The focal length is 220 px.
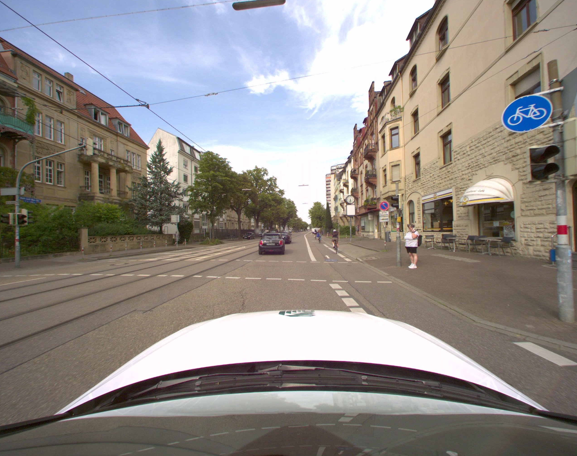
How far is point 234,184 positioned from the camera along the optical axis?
109 ft

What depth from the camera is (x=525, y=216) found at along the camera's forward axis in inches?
327

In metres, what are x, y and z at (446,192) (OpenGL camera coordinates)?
(9.78, 2.15, -13.24)

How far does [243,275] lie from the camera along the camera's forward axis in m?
7.67

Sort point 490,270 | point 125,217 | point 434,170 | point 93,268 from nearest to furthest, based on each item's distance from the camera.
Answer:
point 490,270 → point 93,268 → point 434,170 → point 125,217

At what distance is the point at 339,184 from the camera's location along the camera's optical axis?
6599 centimetres

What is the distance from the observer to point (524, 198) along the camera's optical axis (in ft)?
27.3

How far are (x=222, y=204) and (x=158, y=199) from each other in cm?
921

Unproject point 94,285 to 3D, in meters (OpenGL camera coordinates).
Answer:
(-5.79, -1.70, -6.69)

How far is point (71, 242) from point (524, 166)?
80.0 feet

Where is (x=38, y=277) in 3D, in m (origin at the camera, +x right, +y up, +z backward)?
(-9.11, -1.80, -8.24)

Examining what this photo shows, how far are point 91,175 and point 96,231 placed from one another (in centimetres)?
975

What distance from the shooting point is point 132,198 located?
96.8ft

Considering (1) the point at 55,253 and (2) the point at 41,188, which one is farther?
(2) the point at 41,188

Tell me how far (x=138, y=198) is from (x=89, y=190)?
15.7ft

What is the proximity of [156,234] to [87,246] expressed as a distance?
7.77 metres

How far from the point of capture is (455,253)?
10.4 m

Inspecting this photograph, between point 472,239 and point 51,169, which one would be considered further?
point 51,169

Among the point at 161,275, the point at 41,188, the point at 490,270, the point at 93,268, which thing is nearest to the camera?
the point at 490,270

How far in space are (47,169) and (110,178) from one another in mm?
4795

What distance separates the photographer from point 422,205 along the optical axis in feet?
53.4

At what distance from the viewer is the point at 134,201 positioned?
2496 cm

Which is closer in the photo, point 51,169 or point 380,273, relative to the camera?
point 380,273
